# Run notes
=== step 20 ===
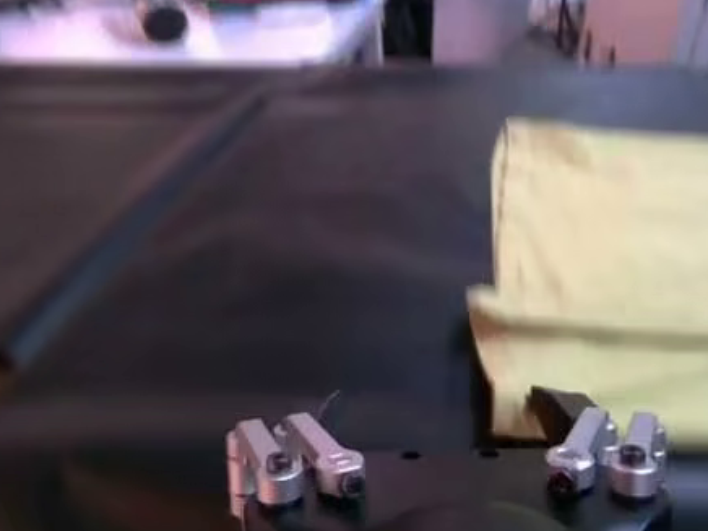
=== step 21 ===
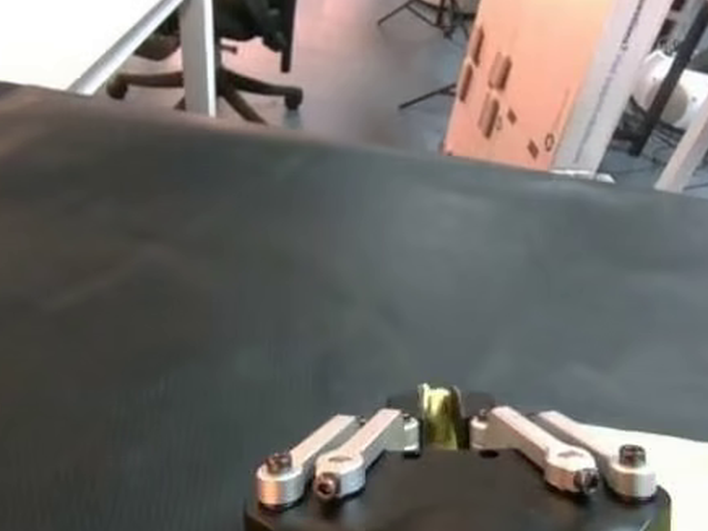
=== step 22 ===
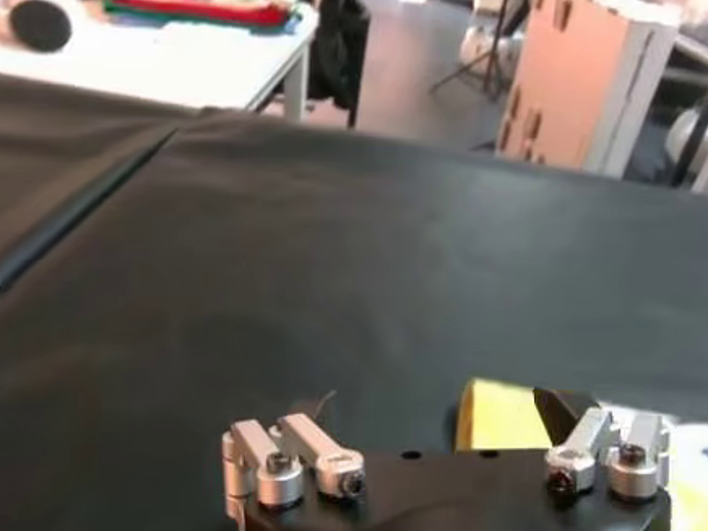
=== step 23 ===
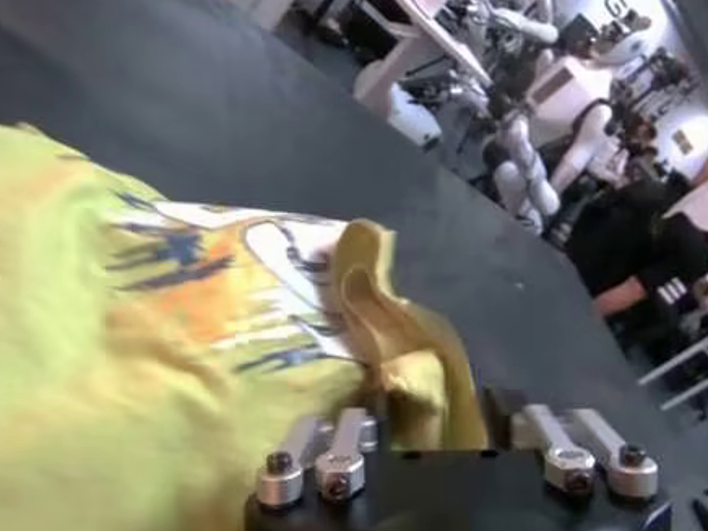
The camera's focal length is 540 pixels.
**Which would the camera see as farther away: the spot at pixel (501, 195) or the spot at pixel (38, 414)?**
The spot at pixel (501, 195).

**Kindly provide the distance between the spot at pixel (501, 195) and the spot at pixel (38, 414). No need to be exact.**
~2065 mm.

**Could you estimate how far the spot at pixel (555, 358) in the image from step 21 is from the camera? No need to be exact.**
~253 mm.

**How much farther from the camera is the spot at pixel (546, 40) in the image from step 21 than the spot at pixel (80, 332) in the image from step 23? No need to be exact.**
891 mm.

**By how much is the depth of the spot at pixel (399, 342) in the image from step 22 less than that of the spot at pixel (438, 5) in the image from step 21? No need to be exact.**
2715 mm.

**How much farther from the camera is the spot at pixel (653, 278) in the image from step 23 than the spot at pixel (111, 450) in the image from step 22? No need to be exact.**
2290 mm.

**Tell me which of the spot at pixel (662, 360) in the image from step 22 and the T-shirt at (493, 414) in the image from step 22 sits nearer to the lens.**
The T-shirt at (493, 414) in the image from step 22.

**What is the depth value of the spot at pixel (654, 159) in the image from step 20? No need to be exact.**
~425 mm.

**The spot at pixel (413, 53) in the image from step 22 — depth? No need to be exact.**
~3865 mm.

